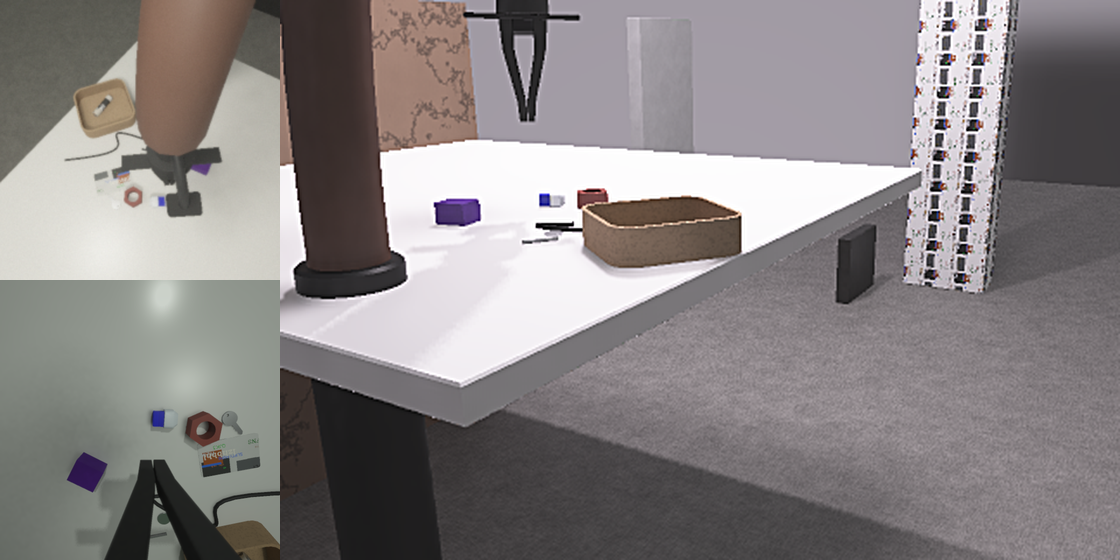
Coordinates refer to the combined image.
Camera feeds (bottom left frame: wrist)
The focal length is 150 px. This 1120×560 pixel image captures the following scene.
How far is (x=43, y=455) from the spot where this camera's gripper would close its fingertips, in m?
0.194

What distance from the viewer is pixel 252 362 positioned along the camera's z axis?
0.198 meters

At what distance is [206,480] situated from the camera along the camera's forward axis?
0.234 m

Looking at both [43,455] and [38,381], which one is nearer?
[38,381]

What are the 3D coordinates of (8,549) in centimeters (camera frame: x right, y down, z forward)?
(-22.6, 22.3, 26.6)

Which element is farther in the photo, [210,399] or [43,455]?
[43,455]

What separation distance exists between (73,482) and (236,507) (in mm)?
250

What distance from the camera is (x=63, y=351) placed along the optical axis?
0.199 m

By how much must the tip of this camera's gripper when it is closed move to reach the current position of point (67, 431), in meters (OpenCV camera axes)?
(-0.113, -0.017, 0.111)

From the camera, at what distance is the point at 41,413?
21.6cm

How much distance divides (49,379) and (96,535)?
0.843ft

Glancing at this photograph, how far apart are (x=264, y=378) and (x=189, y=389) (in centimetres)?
9.8

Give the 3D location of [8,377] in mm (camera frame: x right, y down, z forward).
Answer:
(-177, -57, 207)

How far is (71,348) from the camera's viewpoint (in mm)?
198

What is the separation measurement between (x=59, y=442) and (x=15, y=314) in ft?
0.562

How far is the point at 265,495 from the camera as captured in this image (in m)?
0.231

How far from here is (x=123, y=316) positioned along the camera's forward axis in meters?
0.190

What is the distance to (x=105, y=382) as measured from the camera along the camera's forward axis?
0.677 feet

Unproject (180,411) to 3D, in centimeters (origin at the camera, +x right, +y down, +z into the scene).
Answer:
(5.6, -1.1, 21.3)

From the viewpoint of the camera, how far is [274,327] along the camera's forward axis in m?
0.190

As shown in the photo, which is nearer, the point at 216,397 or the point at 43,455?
the point at 216,397

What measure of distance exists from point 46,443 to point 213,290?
0.295m

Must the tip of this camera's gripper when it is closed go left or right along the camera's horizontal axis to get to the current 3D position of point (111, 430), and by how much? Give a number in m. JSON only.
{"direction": "left", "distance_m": 0.049}

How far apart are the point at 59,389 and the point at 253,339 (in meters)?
0.259

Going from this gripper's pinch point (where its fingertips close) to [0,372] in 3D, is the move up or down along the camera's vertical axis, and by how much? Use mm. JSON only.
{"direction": "up", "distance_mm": 96}
